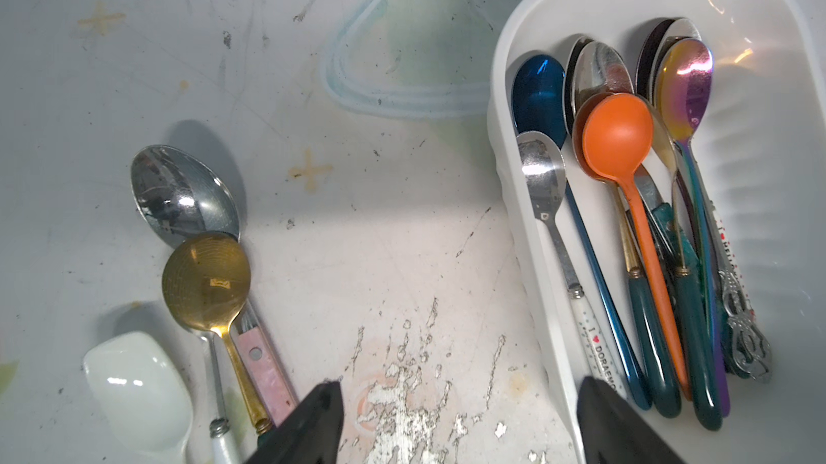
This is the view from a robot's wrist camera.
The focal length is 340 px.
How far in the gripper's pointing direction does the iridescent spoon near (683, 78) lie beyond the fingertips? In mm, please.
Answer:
144 millimeters
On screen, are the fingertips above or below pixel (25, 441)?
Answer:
above
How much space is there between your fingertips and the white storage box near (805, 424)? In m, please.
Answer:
0.212 meters
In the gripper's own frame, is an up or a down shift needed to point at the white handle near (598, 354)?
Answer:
down
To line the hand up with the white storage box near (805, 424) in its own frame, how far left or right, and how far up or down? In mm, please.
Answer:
right by 183 millimeters; down by 98 millimeters
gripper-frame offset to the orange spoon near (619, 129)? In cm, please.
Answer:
right by 8.9 centimeters; up by 2.8 centimeters; forward by 12.5 centimeters
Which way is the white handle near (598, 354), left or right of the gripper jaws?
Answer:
right
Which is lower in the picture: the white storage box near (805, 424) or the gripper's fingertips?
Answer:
the white storage box near (805, 424)
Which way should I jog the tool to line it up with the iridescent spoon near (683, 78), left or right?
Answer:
right
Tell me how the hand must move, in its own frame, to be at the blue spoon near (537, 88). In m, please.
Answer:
right by 0.042 meters; up by 0.048 meters; forward by 0.133 meters
